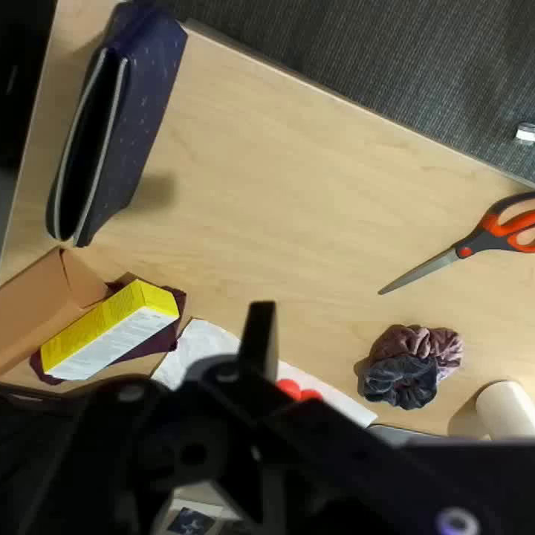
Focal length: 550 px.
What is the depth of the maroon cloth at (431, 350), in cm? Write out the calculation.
Actual size ~ 10.1 cm
Edge pixels: (380, 336), (461, 359)
Size in pixels = sqrt((461 - 380)**2 + (359 - 336)**2) = 84 px
Distance = focal length * actual size / size in pixels = 550 * 10.1 / 84 = 66.1 cm
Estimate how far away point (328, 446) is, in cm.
8.6
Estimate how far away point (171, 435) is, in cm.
10.8
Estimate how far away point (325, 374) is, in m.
0.65
